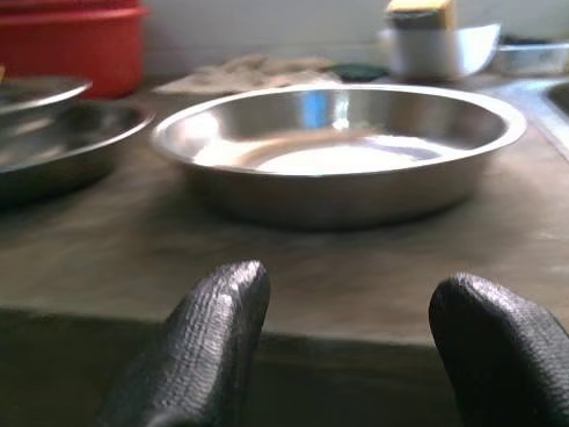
distance camera the surface at (151,257) -> The camera is 19.7 cm from the surface at (151,257).
distance camera the surface at (72,291) -> The camera is 17.7 cm from the surface at (72,291).
distance camera the surface at (297,212) -> The camera is 19.8 cm from the surface at (297,212).
distance camera the surface at (372,164) -> The camera is 27.4 cm from the surface at (372,164).
distance camera the surface at (557,89) -> The camera is 49.0 cm from the surface at (557,89).
distance camera the surface at (472,128) -> The camera is 27.1 cm from the surface at (472,128).
Estimate the camera's range to the surface at (100,282). -> Roughly 18.1 cm from the viewpoint.
